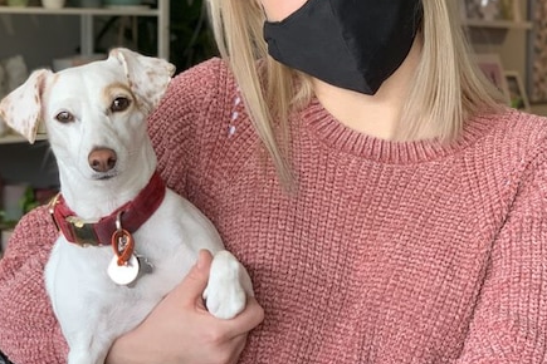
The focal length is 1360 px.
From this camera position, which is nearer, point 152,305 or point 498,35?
point 152,305

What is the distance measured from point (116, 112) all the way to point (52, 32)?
431 centimetres

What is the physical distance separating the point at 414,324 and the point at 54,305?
0.39m

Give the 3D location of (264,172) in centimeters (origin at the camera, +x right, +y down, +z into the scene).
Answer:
(-1, -1, 153)

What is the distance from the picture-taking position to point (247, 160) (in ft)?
5.10

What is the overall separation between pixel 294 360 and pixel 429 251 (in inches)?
7.4

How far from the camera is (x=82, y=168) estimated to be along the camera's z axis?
4.51ft

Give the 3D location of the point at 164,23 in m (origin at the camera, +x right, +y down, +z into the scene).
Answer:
(-0.44, -0.63, 5.43)

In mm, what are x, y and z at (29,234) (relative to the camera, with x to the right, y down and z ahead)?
(-283, 60, 1595)

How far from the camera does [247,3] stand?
1573mm

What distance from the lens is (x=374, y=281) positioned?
4.75ft

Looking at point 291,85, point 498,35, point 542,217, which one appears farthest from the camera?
point 498,35

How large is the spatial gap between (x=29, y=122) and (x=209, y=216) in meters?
0.24

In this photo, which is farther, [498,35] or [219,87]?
[498,35]

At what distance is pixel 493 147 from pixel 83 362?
49 cm

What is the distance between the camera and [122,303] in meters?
1.44

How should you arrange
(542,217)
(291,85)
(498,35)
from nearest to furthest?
(542,217)
(291,85)
(498,35)

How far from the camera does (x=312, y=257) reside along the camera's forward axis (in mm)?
1486

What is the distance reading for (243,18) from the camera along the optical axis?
1564mm

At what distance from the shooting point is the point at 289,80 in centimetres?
159

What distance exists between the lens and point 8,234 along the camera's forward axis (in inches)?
186

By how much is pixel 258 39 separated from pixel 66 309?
0.38 metres
